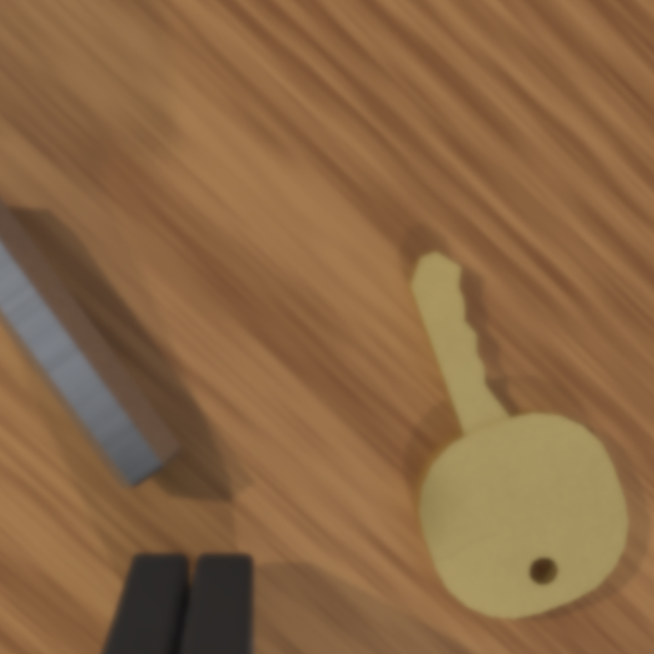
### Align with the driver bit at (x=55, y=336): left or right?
Left.

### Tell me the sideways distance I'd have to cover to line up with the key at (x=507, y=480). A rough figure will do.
0.04 metres right.

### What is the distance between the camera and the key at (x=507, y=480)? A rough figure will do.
Roughly 0.10 metres.

